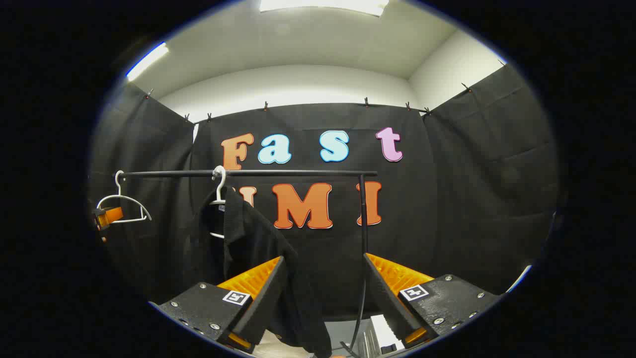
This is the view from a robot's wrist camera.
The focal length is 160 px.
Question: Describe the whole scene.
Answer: A fisheye view shows a space enclosed by black curtains, with large colourful letters on the back one. A rail in front carries white hangers, one of them holding a black garment. Two gripper fingers with orange parts reach in from the bottom of the view.

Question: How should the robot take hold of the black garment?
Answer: Gently pinch a fold of the fabric.

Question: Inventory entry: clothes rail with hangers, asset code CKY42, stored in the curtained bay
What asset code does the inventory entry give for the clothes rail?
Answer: The clothes rail's asset code is CKY42.

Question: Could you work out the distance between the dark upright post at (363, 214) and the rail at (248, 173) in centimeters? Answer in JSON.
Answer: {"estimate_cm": 37.2}

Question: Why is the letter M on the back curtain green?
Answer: The letter M isn't green; it is orange.

